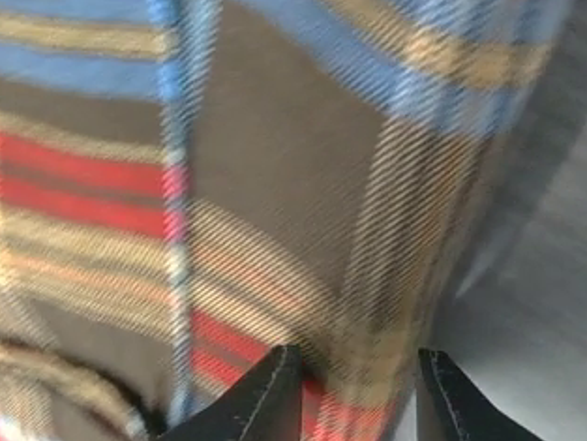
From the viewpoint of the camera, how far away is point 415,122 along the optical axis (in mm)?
109

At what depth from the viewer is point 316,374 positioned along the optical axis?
5.72 inches

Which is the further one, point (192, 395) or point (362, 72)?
point (192, 395)

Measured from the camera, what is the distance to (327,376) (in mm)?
144

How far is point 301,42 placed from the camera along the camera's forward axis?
11.5 centimetres

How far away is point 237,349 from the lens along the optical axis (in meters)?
0.155

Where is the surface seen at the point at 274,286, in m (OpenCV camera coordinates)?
(-0.003, 0.013, 0.140)

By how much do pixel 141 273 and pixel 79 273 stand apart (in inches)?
0.65

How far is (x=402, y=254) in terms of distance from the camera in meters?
0.124

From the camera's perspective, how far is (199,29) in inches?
4.90

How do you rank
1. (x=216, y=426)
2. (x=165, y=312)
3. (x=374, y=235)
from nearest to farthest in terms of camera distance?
1. (x=216, y=426)
2. (x=374, y=235)
3. (x=165, y=312)

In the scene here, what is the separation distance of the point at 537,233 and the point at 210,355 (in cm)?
7.7

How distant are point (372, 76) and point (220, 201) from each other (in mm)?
42

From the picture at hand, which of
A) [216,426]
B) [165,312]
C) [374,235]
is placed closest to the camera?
[216,426]

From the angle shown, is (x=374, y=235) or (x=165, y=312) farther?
(x=165, y=312)

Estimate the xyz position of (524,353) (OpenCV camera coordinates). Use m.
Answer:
(0.042, 0.024, 0.130)

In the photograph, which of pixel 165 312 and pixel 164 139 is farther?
pixel 165 312

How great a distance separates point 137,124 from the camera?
13.7 cm

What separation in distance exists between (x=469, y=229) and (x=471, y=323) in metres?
0.021

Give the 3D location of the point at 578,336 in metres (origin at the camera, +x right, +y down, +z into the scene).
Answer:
(0.049, 0.020, 0.122)

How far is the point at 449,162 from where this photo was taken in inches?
4.41

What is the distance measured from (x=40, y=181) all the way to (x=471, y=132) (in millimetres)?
89

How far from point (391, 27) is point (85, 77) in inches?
2.32
